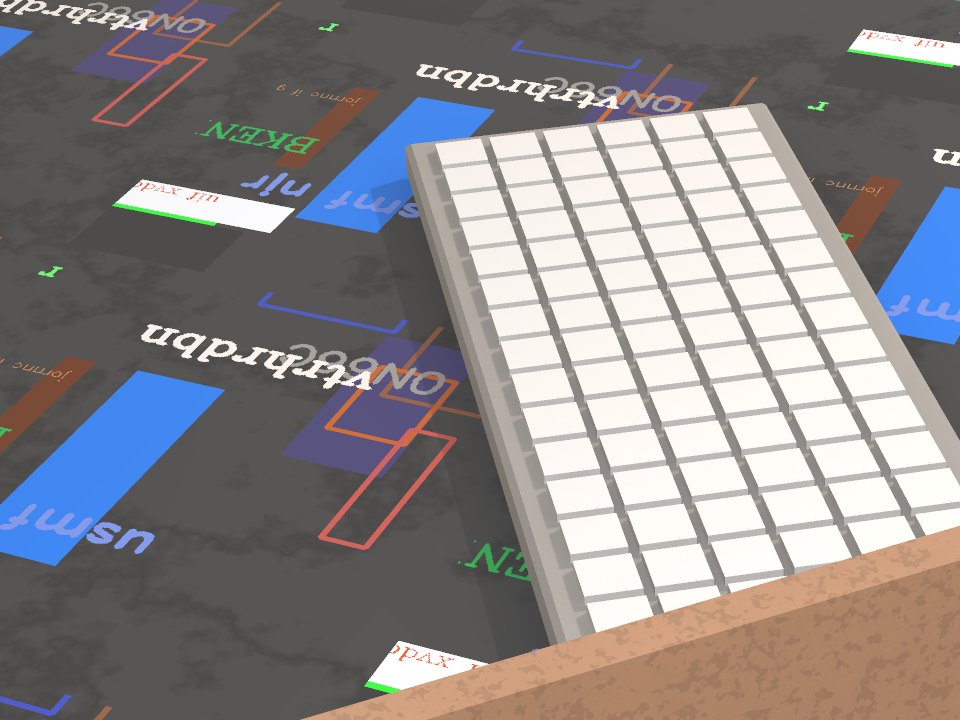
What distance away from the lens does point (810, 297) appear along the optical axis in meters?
0.816

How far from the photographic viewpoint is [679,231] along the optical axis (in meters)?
0.854

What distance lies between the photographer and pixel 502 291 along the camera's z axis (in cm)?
82.7

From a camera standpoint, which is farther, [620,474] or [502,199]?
[502,199]

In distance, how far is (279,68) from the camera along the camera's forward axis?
1.008m

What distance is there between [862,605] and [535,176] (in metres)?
0.461

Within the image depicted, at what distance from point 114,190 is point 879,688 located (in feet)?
1.735

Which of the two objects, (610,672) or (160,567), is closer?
(610,672)

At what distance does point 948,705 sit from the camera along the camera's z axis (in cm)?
46.4

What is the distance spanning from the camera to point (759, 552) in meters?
0.706

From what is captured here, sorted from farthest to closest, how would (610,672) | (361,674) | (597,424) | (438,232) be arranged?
(438,232) > (597,424) > (361,674) > (610,672)

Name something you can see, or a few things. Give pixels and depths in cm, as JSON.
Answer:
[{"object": "keyboard", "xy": [676, 362], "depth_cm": 78.8}]

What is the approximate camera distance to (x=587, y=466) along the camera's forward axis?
74.4 cm

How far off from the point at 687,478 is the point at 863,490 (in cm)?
4.9

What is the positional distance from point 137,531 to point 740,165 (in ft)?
0.842

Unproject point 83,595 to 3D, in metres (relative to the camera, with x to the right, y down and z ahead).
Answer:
(-0.110, 0.065, 0.732)

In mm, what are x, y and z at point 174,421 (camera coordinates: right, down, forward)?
(-93, 19, 804)

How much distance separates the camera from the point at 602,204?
0.875 m
